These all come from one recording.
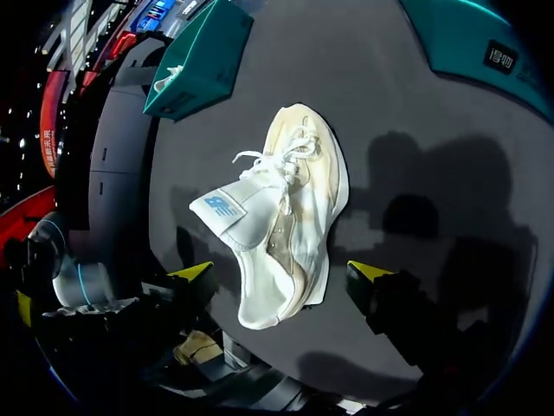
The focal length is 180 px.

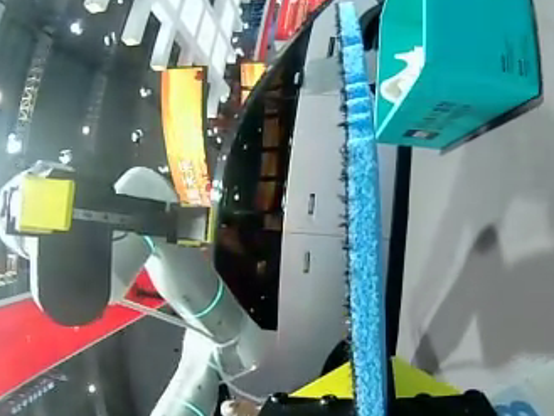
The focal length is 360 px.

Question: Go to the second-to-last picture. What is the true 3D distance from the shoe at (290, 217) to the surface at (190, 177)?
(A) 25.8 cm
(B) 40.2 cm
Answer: (B) 40.2 cm

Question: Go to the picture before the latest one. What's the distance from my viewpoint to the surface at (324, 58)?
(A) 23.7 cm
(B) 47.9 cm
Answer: (A) 23.7 cm

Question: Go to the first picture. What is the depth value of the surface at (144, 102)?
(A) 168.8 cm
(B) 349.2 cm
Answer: (A) 168.8 cm

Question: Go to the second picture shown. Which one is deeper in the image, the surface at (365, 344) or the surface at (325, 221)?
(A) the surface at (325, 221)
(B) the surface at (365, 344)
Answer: (A) the surface at (325, 221)

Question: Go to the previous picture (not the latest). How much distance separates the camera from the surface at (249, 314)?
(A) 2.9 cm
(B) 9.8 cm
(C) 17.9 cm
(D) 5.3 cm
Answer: (C) 17.9 cm

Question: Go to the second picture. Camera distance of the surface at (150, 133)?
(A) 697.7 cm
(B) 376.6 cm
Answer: (A) 697.7 cm

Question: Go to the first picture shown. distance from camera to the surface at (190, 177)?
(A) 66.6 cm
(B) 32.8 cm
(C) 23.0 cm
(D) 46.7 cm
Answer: (D) 46.7 cm

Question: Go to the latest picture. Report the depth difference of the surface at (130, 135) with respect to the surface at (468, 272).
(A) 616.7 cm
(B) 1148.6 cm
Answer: (A) 616.7 cm

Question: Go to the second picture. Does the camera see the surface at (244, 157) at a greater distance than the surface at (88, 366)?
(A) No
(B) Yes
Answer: (A) No

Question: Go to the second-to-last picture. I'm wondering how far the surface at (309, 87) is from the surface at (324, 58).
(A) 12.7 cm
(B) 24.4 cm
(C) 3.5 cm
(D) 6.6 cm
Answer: (D) 6.6 cm

